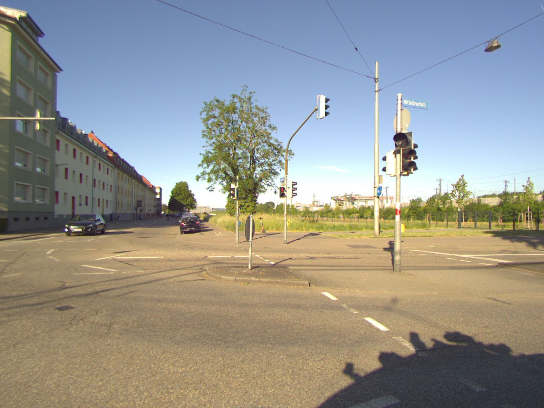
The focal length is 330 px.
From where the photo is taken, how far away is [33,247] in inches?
431

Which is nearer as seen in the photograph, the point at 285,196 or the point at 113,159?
the point at 285,196

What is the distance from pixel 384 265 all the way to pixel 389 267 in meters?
0.44

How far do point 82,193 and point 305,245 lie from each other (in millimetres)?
42439

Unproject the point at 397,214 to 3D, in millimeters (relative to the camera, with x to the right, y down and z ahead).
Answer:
(3076, 250, 8339)

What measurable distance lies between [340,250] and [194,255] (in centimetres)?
603

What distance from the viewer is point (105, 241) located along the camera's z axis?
1422cm

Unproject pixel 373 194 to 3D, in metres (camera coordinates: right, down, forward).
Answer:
(6.33, -0.56, 21.17)

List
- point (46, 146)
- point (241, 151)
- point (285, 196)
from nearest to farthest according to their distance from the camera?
point (285, 196) → point (46, 146) → point (241, 151)

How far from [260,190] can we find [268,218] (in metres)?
7.96

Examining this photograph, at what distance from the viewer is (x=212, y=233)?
988 inches

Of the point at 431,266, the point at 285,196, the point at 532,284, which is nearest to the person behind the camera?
the point at 532,284

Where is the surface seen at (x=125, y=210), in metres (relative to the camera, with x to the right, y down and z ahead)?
(-34.03, 1.55, 76.65)

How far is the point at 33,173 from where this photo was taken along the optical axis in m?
31.1

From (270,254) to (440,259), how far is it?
208 inches

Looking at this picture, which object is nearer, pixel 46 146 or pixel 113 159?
pixel 46 146

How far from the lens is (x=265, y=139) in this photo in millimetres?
40100

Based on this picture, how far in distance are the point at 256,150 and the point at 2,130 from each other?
84.9 ft

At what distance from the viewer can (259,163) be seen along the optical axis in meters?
40.4

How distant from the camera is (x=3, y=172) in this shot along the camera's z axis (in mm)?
26551

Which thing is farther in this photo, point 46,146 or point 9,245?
point 46,146

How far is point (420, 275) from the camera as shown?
24.5 feet

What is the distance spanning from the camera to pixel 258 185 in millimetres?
39426
